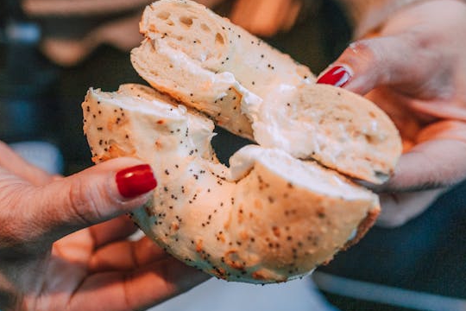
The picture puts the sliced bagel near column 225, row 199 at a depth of 25.3 cm.
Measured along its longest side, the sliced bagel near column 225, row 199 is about 10.2 cm.
